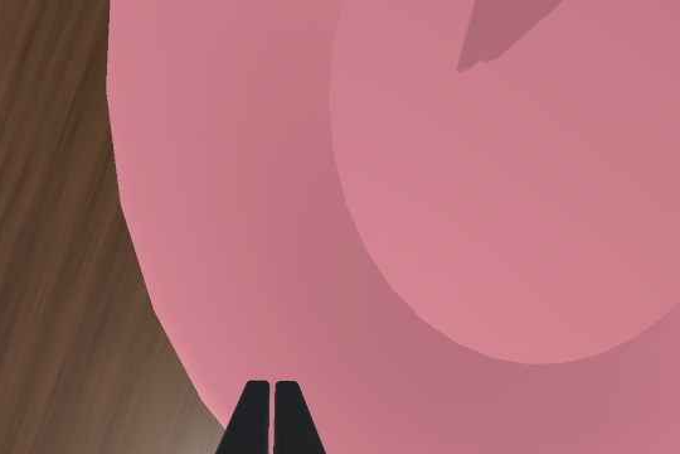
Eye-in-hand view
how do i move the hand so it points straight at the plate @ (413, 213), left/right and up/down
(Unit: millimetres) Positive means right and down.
[36, -1]

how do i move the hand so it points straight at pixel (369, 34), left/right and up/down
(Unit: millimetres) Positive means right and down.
[23, -44]

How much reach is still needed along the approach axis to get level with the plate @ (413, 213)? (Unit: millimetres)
73

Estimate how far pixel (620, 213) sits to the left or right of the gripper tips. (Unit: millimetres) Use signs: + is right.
101

